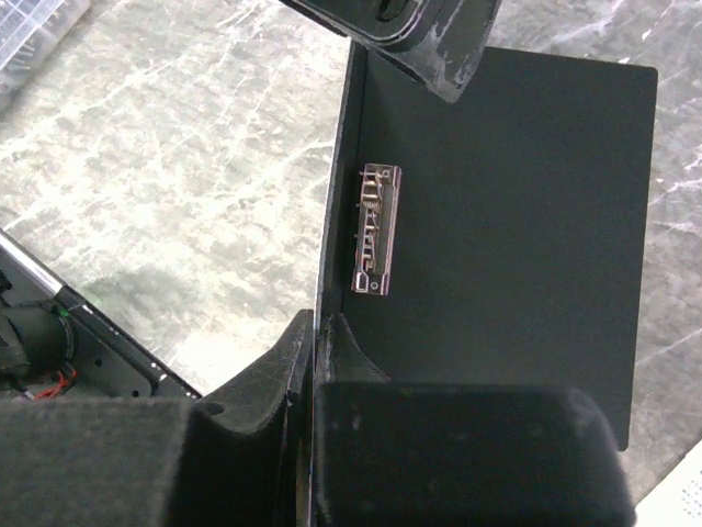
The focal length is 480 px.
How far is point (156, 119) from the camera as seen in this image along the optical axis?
398 mm

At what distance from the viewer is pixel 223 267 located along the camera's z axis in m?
0.392

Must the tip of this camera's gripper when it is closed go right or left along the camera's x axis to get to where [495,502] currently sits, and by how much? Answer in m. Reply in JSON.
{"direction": "right", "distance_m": 0.018}

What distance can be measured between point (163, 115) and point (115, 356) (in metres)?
0.204

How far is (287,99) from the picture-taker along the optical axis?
15.57 inches

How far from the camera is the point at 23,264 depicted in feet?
1.297

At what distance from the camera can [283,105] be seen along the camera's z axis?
0.395 m

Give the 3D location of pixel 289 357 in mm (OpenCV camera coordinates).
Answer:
(-13, 20, 102)

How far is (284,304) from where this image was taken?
38.9 cm

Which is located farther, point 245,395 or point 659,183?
point 659,183

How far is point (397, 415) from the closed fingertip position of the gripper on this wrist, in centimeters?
11.7

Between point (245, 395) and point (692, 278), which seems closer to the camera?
point (245, 395)

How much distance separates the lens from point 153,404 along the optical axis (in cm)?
3.3

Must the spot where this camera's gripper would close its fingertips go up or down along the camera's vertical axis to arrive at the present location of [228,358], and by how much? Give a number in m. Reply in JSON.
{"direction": "down", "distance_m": 0.060}

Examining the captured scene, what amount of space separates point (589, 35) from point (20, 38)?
459mm

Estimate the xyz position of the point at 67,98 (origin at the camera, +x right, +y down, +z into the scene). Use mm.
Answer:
(-246, -143, 402)

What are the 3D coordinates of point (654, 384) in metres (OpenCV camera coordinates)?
(0.239, 0.096, 0.378)

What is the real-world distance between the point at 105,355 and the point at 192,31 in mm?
281

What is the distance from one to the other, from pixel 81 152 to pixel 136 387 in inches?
8.05

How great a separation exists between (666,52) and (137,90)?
17.32 inches

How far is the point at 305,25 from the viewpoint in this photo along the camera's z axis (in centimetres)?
39.7

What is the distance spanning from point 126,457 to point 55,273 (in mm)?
436

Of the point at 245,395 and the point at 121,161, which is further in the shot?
the point at 121,161

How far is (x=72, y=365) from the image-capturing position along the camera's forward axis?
383 mm

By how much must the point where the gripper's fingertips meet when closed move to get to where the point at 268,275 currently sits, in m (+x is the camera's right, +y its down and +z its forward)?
(-0.059, -0.009, 0.241)
